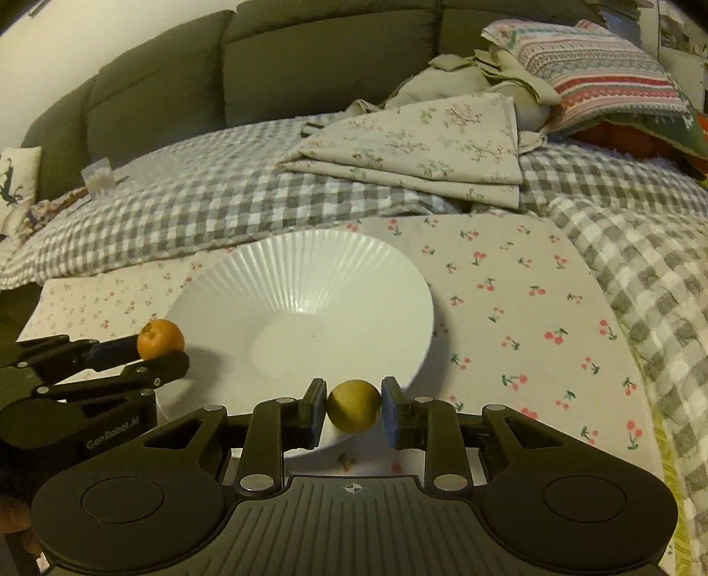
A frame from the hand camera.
Quick one: depth of pixel <466, 329>? (in centimetres) Digits only. 24.0
From the viewpoint of this shot, is pixel <382, 125> under 74cm away? Yes
Measure how far pixel <321, 255> and pixel <455, 301> are from each other. (in centimetres) Digits only. 12.3
